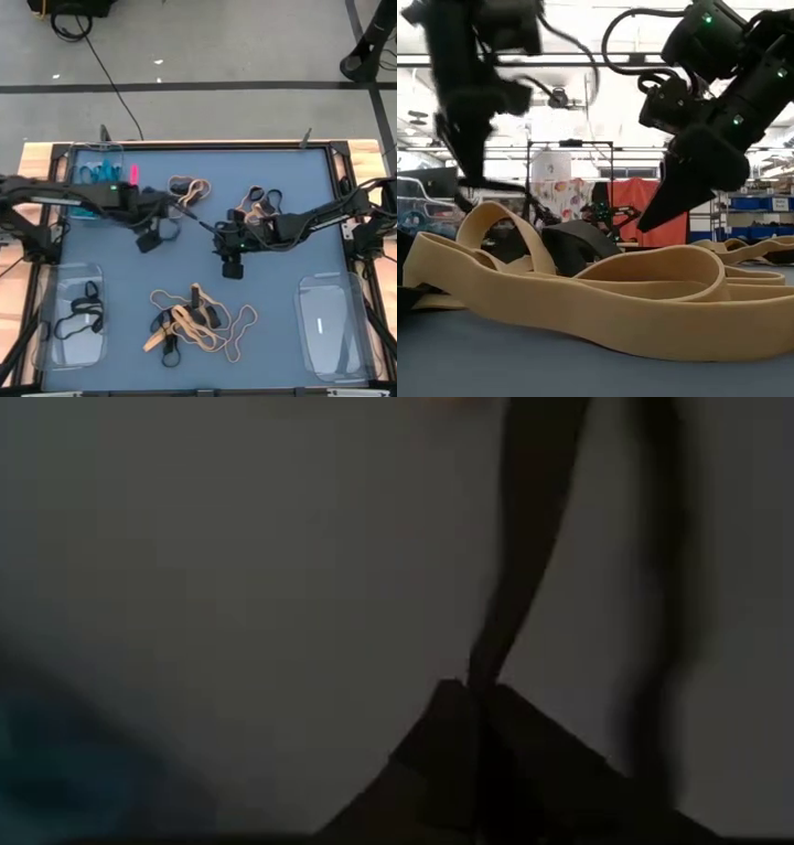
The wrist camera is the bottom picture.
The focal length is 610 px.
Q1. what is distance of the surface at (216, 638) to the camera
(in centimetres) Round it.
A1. It's 21 centimetres away.

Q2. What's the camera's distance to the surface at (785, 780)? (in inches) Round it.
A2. That's 7 inches.

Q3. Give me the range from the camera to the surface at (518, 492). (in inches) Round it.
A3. It's 7 inches away.

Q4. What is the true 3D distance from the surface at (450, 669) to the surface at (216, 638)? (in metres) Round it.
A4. Looks like 0.08 metres.

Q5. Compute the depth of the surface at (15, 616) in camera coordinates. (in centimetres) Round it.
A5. The camera is 23 centimetres from the surface at (15, 616).

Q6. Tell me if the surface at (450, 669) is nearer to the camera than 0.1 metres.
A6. Nope

